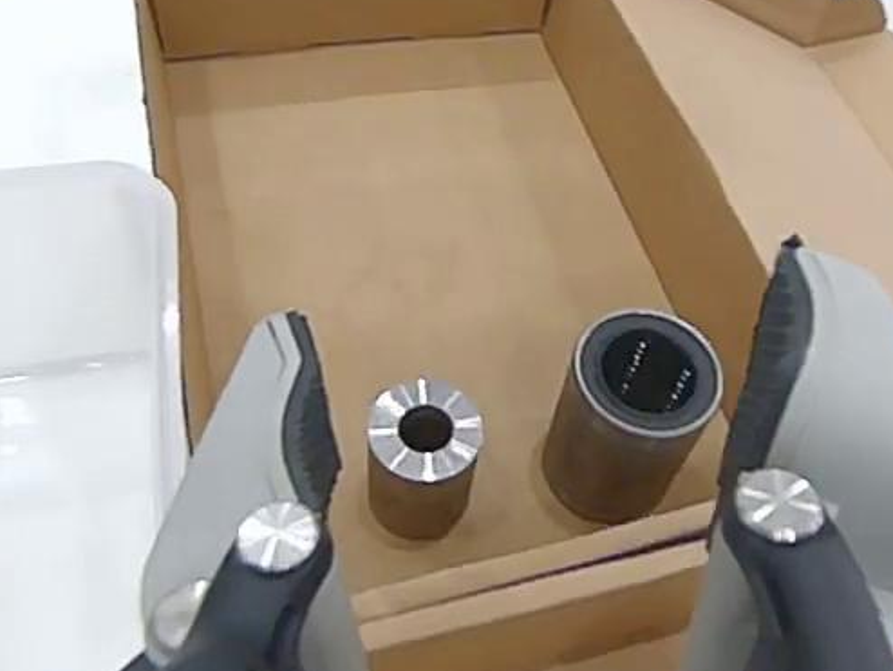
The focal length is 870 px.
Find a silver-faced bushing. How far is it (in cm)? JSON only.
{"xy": [425, 460], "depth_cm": 28.4}
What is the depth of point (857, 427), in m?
0.099
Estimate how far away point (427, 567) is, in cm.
31.3
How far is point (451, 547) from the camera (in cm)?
31.8
